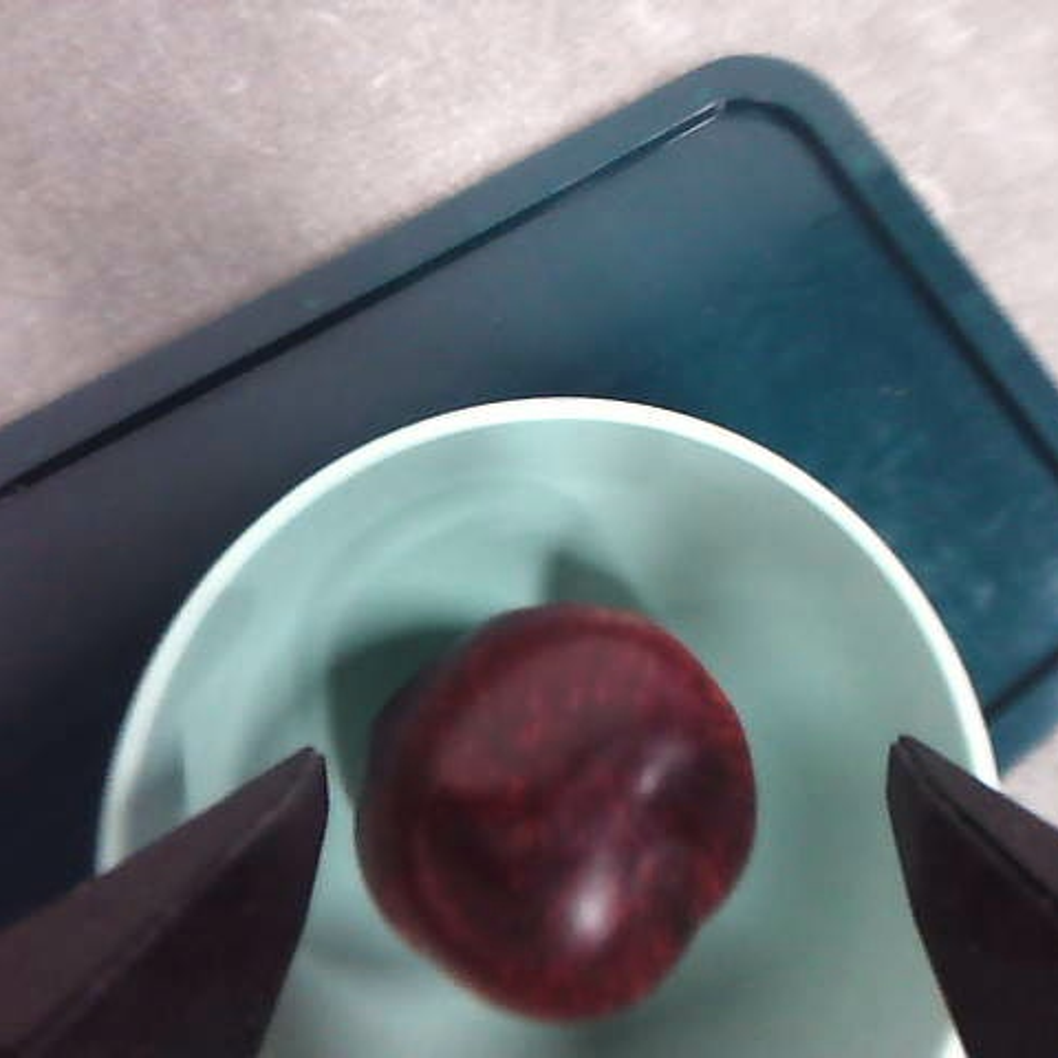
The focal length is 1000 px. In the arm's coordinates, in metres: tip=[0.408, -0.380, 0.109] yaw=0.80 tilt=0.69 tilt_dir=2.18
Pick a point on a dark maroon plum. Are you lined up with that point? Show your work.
Dark maroon plum: pixel (554, 807)
Spot straight below the gripper: (602, 780)
Error right in the image ≈ -0.006 m
Error up in the image ≈ -0.003 m
Image right, in the arm's axes = (cos(yaw), sin(yaw)) = (cos(0.80), sin(0.80)) = (0.697, 0.717)
Image up, in the arm's axes = (-sin(yaw), cos(yaw)) = (-0.717, 0.697)
Move = error right × image right + error up × image up = -0.006 × (0.697, 0.717) + (-0.003) × (-0.717, 0.697) = (-0.002, -0.006) m
Target = tip + move = (0.408, -0.380) + (-0.002, -0.006) = (0.406, -0.386) m
Distance to move = √((-0.002)² + (-0.006)²) = 0.006 m
Lined up (within 0.02 m)? 0.006 < 0.02, so yes
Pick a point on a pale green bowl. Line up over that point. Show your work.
Pale green bowl: pixel (816, 598)
Spot straight below the gripper: (602, 780)
Error right in the image ≈ 0.038 m
Error up in the image ≈ 0.030 m
Image right, in the arm's axes = (cos(yaw), sin(yaw)) = (cos(0.80), sin(0.80)) = (0.697, 0.717)
Image up, in the arm's axes = (-sin(yaw), cos(yaw)) = (-0.717, 0.697)
Move = error right × image right + error up × image up = 0.038 × (0.697, 0.717) + 0.030 × (-0.717, 0.697) = (0.005, 0.048) m
Target = tip + move = (0.408, -0.380) + (0.005, 0.048) = (0.413, -0.332) m
Distance to move = √(0.005² + 0.048²) = 0.048 m
Already lined up (within 0.02 m)? 0.048 ≥ 0.02, so no
